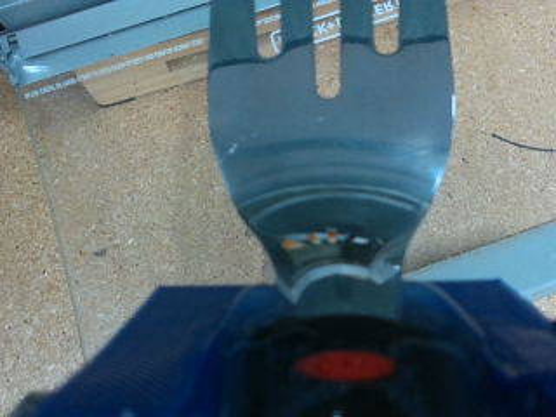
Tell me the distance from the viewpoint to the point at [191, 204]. I'd estimate 0.273 meters.
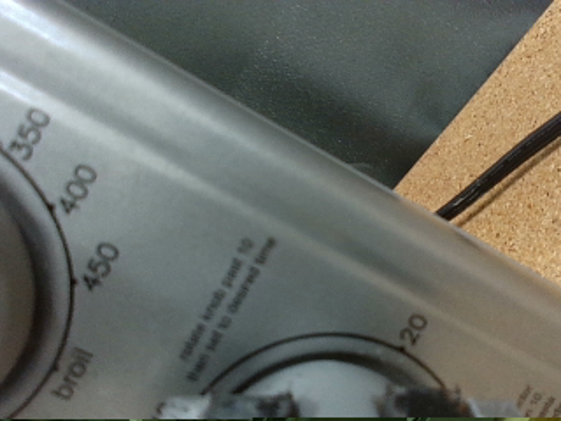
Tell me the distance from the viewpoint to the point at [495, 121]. I'd estimate 0.282 meters.
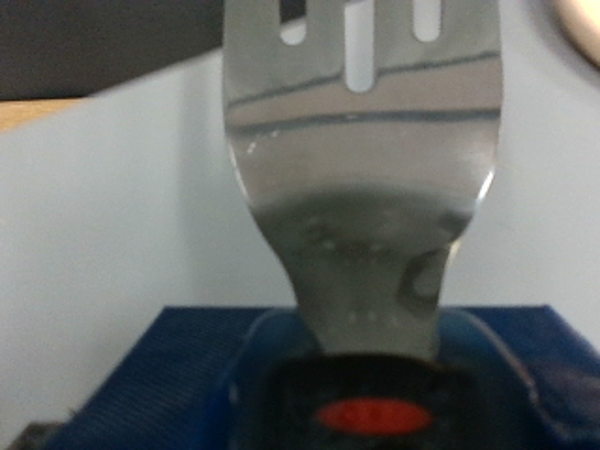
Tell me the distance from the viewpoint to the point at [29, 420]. I'd estimate 0.144 meters.
